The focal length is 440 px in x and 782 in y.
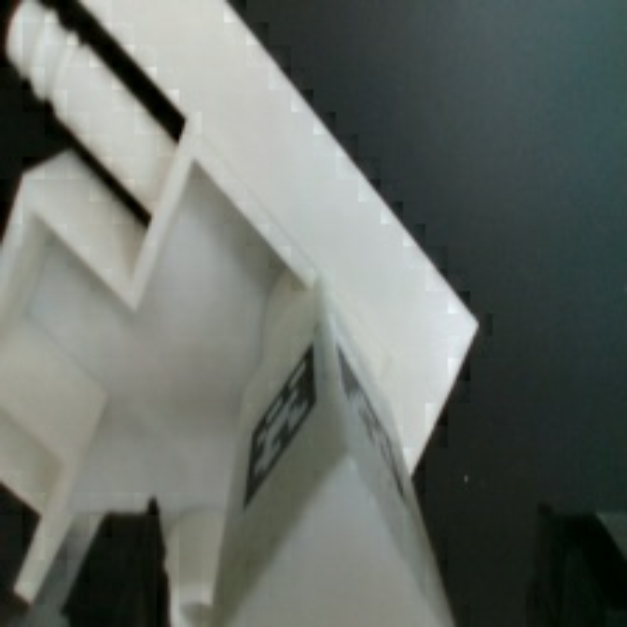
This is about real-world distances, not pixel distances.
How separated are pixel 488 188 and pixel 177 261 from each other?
11.6cm

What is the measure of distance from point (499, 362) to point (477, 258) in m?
0.028

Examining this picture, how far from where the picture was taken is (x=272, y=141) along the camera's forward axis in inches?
4.97

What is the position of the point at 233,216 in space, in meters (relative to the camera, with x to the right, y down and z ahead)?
(-0.030, -0.018, 0.158)

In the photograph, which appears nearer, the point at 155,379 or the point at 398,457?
the point at 398,457

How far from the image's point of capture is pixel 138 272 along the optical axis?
132 mm

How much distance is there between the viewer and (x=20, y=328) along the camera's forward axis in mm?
151

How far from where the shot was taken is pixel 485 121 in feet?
0.533

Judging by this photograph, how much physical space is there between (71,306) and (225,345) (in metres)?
0.054

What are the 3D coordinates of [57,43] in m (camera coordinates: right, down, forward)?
(-0.076, -0.043, 0.129)

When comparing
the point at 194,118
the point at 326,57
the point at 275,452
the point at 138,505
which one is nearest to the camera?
the point at 275,452

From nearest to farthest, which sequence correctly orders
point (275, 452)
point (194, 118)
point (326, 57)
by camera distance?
point (275, 452)
point (194, 118)
point (326, 57)

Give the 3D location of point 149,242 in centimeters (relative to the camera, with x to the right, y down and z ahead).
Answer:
(-5.0, -1.1, 13.1)

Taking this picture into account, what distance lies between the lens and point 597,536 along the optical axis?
7.4 cm

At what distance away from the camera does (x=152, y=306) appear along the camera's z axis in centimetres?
16.1

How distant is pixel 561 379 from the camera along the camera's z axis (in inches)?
7.28

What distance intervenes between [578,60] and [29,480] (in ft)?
0.688

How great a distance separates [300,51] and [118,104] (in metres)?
0.059

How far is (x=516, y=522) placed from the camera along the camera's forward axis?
0.195 m

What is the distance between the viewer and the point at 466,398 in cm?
18.2

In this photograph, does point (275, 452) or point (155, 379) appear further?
point (155, 379)

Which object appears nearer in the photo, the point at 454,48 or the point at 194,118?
the point at 194,118

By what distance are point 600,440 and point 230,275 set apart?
0.162m
